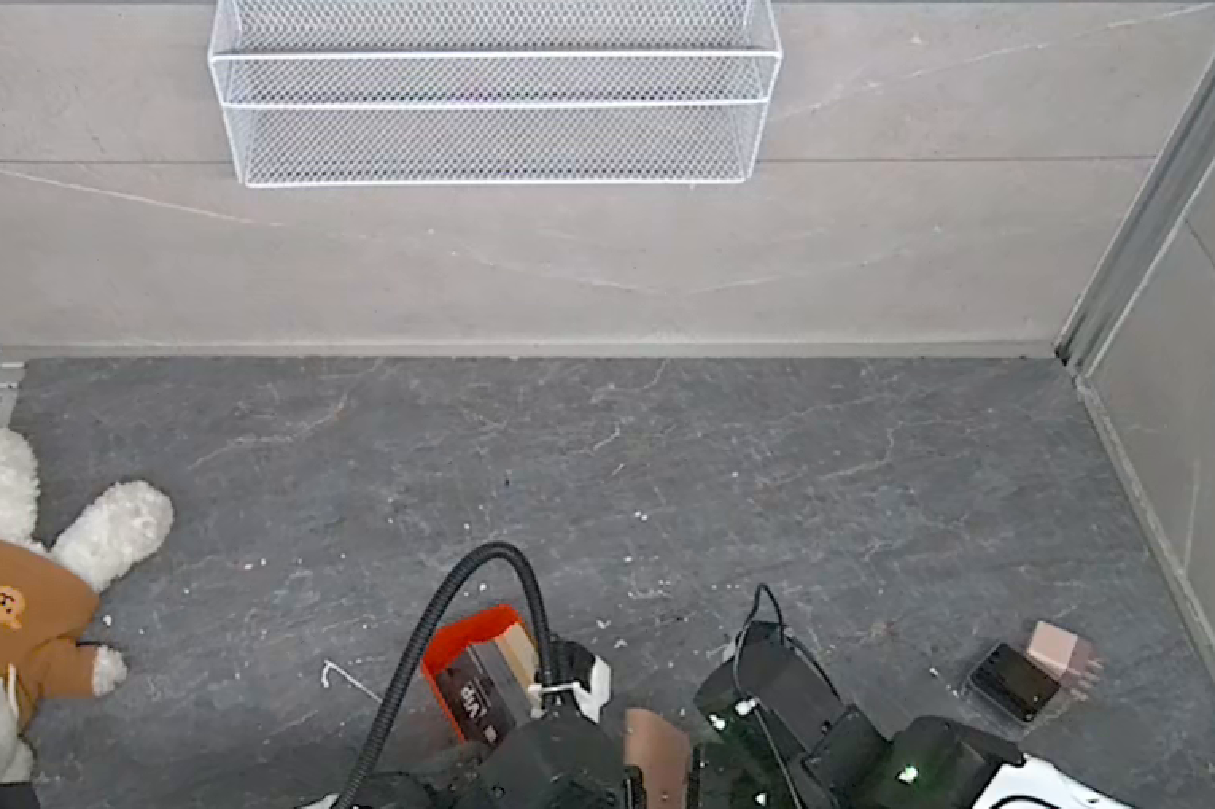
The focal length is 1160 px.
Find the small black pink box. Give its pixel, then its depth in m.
(1023, 684), 0.960 m
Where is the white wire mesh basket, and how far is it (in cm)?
(636, 113), 100.4 cm
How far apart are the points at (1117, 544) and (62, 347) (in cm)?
108.8
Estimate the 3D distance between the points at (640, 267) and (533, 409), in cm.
18.3
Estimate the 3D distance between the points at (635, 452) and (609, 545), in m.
0.118
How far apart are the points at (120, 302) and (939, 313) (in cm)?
87.2
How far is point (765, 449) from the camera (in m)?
1.153
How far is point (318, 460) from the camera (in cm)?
114.3
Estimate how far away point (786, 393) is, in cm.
120.0
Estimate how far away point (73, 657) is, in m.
0.946
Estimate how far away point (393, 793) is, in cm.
62.4
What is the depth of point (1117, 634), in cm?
102.5
